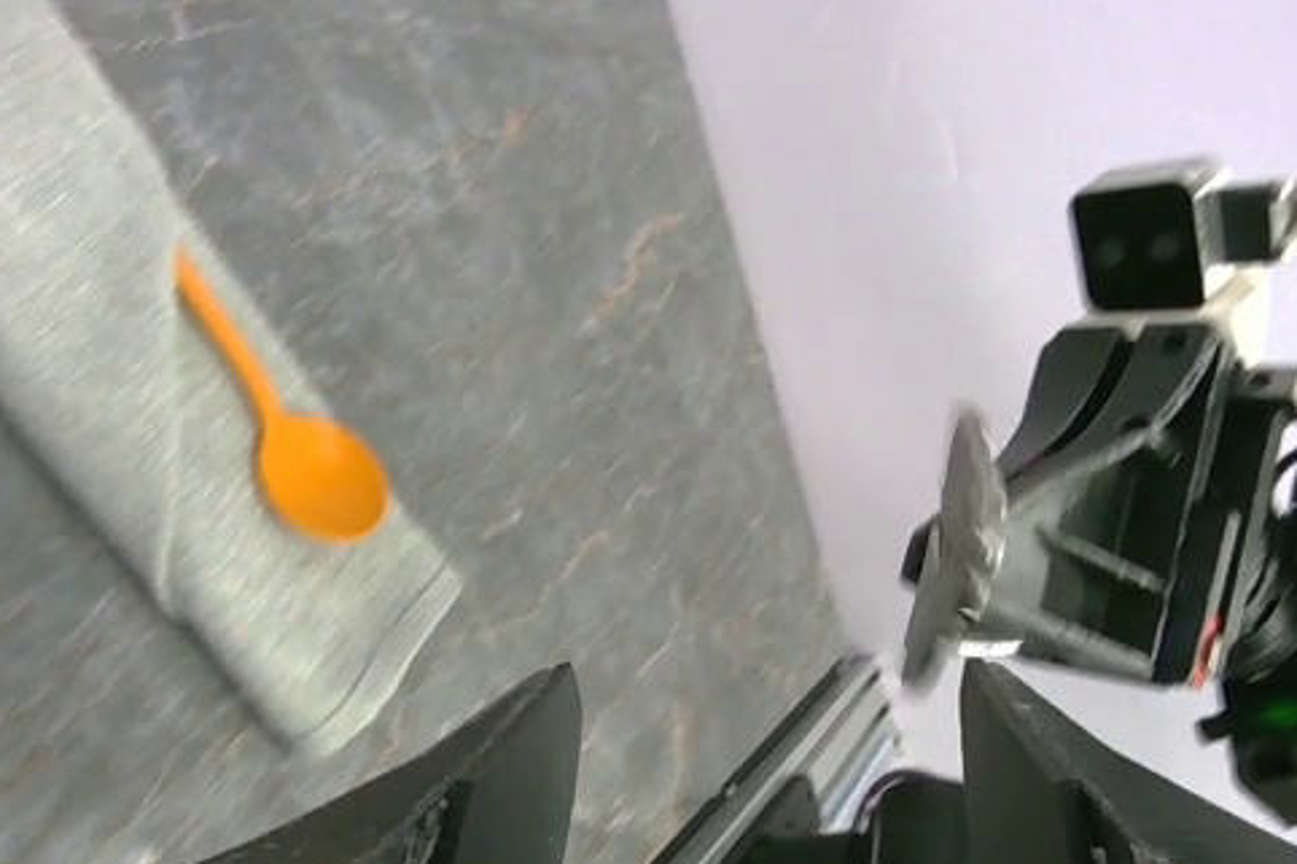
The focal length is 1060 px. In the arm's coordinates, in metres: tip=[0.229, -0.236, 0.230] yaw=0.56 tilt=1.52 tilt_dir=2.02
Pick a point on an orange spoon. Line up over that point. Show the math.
Orange spoon: at (324, 477)
Spot straight below the gripper: left of the picture
Offset right in the picture ≈ 0.057 m
Offset up in the picture ≈ 0.142 m
Picture right, in the arm's axes = (cos(yaw), sin(yaw)) = (cos(0.56), sin(0.56)) = (0.847, 0.531)
Picture up, in the arm's axes = (-sin(yaw), cos(yaw)) = (-0.531, 0.847)
Move = offset right · picture right + offset up · picture up = 0.057 · (0.847, 0.531) + 0.142 · (-0.531, 0.847) = (-0.027, 0.151) m
New position = tip + move = (0.229, -0.236) + (-0.027, 0.151) = (0.202, -0.085) m
Distance to move = √((-0.027)² + 0.151²) = 0.153 m
Lined up to begin with (within 0.02 m)? 0.153 ≥ 0.02, so no
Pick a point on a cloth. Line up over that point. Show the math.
Cloth: at (44, 219)
Spot straight below the gripper: left of the picture
Offset right in the picture ≈ -0.046 m, after correcting for the viewing angle (in raw pixels, the point is right of the landing spot)
Offset up in the picture ≈ 0.155 m
Picture right, in the arm's axes = (cos(yaw), sin(yaw)) = (cos(0.56), sin(0.56)) = (0.847, 0.531)
Picture up, in the arm's axes = (-sin(yaw), cos(yaw)) = (-0.531, 0.847)
Move = offset right · picture right + offset up · picture up = -0.046 · (0.847, 0.531) + 0.155 · (-0.531, 0.847) = (-0.121, 0.107) m
New position = tip + move = (0.229, -0.236) + (-0.121, 0.107) = (0.108, -0.129) m
Distance to move = √((-0.121)² + 0.107²) = 0.162 m
Lined up to begin with (within 0.02 m)? 0.162 ≥ 0.02, so no
